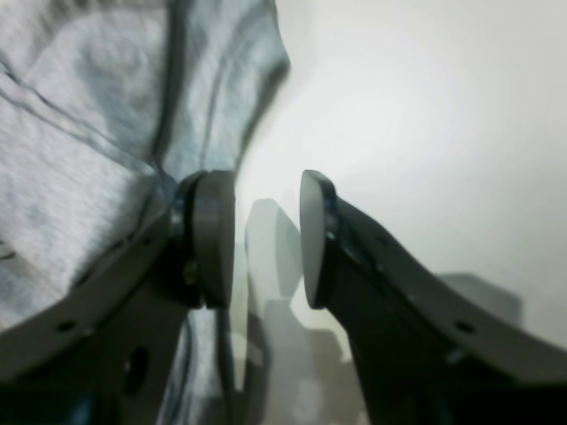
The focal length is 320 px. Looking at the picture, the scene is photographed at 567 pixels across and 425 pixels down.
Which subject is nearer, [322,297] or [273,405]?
[322,297]

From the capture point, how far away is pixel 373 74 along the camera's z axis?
0.12 m

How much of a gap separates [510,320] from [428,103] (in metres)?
0.08

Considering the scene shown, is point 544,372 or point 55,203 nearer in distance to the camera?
point 544,372

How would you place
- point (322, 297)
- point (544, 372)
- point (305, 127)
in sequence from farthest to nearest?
point (305, 127) > point (322, 297) > point (544, 372)

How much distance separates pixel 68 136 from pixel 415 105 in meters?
0.14

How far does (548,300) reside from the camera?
0.10 metres

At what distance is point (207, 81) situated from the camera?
0.14 meters

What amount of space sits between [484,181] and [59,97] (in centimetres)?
17.6

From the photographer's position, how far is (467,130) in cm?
10.9

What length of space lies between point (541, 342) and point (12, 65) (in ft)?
0.78

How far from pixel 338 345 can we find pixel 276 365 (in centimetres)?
2.8

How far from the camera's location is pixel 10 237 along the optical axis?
158mm

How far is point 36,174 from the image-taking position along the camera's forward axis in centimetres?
15.4

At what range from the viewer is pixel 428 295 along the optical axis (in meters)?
0.06

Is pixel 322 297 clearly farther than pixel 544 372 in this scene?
Yes

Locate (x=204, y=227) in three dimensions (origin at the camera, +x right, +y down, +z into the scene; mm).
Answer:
(-21, 4, 84)

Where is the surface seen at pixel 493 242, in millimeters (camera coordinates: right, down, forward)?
(70, 10, 107)

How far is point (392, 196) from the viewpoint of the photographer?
0.388 ft

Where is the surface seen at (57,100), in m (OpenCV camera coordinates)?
(-0.102, -0.050, 0.145)

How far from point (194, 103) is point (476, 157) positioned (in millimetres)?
114

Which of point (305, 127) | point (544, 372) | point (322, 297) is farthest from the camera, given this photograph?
point (305, 127)

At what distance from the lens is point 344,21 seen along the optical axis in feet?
0.40
